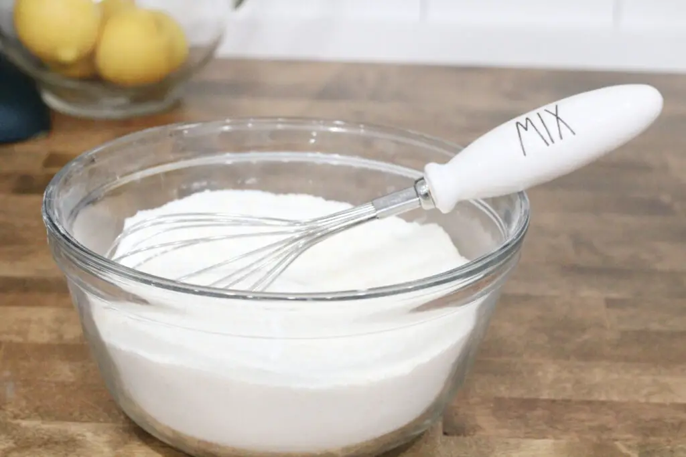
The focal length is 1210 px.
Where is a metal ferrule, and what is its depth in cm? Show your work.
Location: (404, 200)
Endpoints: (375, 209), (429, 193)
Size in the image = √((429 - 375)² + (209 - 193)²) = 56 px
Real size ≈ 2.6 cm
Distance from the camera = focal length · real size / size in the image = 1210 · 2.6 / 56 = 56.2 cm
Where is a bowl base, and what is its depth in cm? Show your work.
Location: (110, 106)
Endpoints: (47, 104), (179, 100)
Size in the image = √((179 - 47)² + (104 - 100)²) = 132 px
Real size ≈ 10.7 cm
Distance from the camera = focal length · real size / size in the image = 1210 · 10.7 / 132 = 98.1 cm
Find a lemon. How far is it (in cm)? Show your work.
Location: (139, 47)
Endpoints: (95, 60), (183, 35)
Size in the image = √((183 - 95)² + (60 - 35)²) = 91 px
Real size ≈ 7.0 cm
Distance from the camera = focal length · real size / size in the image = 1210 · 7.0 / 91 = 93.1 cm
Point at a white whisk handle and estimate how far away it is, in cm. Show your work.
Location: (543, 144)
Endpoints: (430, 189), (660, 96)
Size in the image = √((660 - 430)² + (189 - 96)²) = 248 px
Real size ≈ 11.3 cm
Distance from the camera = focal length · real size / size in the image = 1210 · 11.3 / 248 = 55.1 cm
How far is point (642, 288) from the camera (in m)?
0.725
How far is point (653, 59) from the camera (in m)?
1.129
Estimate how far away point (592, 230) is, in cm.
80.0
